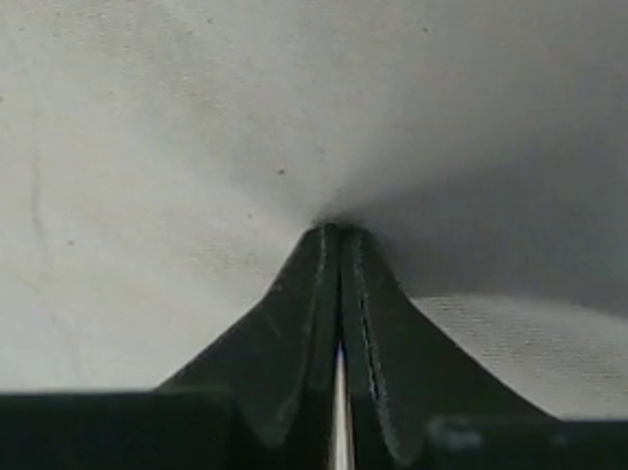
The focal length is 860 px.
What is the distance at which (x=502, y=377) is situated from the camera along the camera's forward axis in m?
0.159

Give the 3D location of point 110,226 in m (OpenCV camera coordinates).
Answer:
(-0.041, -0.002, 0.174)

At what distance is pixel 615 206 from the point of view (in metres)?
0.114

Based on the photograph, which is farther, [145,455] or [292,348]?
[292,348]

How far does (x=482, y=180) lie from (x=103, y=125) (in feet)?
0.214

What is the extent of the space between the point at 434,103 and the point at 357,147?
0.052 ft

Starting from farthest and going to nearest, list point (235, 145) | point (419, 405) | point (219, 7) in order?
point (235, 145), point (219, 7), point (419, 405)

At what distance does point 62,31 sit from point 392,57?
0.055m

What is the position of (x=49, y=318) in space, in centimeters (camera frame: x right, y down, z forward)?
(-6.9, 2.1, 23.1)

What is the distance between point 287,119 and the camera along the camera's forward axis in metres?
0.125

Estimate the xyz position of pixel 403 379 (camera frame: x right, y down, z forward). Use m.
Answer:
(0.009, 0.014, 0.085)

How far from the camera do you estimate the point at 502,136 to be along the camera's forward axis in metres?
0.112

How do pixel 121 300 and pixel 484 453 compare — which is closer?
pixel 484 453

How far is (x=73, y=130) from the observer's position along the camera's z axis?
15.1cm

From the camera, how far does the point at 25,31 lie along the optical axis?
135 millimetres

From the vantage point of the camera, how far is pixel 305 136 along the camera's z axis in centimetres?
12.6

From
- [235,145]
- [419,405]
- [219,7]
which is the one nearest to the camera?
[419,405]

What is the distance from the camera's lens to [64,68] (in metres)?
0.138

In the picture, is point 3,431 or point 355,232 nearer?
point 3,431

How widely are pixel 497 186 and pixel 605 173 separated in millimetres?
16

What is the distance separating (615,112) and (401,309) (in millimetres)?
35

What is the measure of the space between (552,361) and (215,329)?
7.6cm

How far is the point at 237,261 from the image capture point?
0.164 meters
